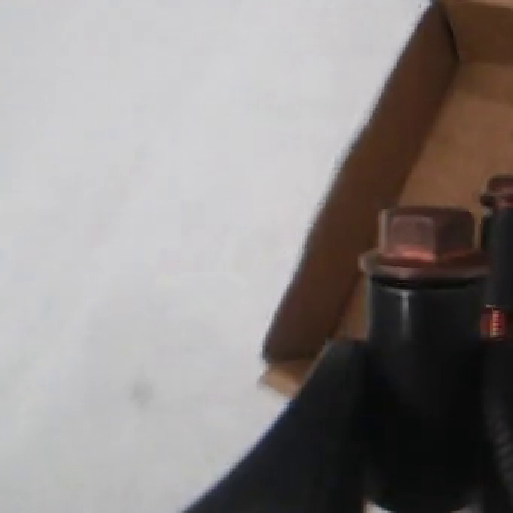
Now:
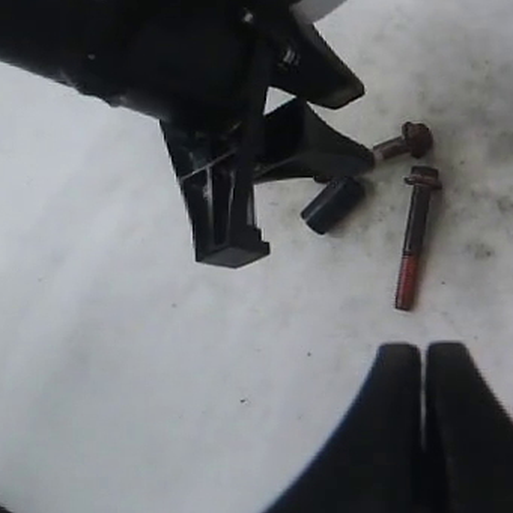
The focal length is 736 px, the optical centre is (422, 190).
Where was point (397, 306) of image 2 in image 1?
out of view
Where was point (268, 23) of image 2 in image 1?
out of view
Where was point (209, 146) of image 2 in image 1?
out of view
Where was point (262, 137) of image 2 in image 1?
out of view
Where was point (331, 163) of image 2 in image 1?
out of view
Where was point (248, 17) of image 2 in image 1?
out of view
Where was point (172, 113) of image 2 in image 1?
moved
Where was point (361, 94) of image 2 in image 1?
out of view
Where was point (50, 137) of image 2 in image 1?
out of view
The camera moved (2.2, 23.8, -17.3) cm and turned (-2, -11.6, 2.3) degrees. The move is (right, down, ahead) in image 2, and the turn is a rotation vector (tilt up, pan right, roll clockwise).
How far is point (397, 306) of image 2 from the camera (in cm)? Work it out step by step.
Match in image 1: out of view, so can't triangulate
Estimated depth ≈ 37.3 cm
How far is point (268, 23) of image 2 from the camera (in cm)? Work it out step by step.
Match in image 1: out of view, so can't triangulate
Estimated depth ≈ 26.7 cm
